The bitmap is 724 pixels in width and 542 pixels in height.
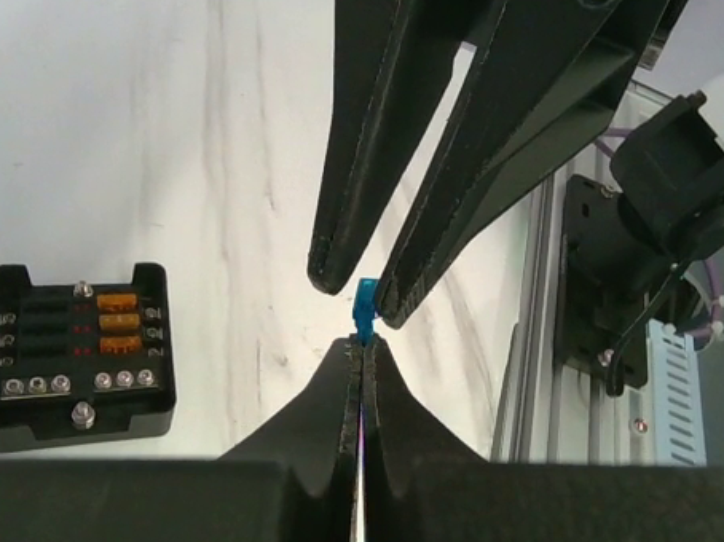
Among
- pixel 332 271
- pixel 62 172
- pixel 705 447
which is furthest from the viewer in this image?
pixel 705 447

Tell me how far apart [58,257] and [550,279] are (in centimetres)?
34.2

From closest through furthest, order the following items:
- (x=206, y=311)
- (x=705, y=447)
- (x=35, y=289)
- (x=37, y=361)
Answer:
1. (x=37, y=361)
2. (x=35, y=289)
3. (x=206, y=311)
4. (x=705, y=447)

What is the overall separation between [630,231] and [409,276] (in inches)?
14.20

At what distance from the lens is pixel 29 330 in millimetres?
307

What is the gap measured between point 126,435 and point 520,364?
0.254 meters

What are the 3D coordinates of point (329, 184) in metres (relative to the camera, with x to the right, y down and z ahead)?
(-0.007, -0.018, 0.131)

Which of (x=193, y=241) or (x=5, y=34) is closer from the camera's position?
(x=193, y=241)

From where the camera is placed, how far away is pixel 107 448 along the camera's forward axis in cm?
31.1

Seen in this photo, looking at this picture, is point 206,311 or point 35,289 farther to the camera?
point 206,311

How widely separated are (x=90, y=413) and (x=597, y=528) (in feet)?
1.001

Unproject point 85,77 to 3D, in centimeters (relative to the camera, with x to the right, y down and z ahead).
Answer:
(-20.0, -14.0, 45.0)

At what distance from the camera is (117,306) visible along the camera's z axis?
32.4cm

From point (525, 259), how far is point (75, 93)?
35.3 cm

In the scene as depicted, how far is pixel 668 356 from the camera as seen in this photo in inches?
18.36

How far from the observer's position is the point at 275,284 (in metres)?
0.397

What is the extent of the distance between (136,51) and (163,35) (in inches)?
1.27

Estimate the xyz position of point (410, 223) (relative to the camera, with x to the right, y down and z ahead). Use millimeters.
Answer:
(10, -10, 128)

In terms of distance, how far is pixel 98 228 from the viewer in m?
0.381

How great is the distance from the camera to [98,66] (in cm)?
46.0

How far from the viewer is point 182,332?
1.179ft

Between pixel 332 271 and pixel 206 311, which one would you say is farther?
pixel 206 311

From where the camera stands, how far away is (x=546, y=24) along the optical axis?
0.328 ft
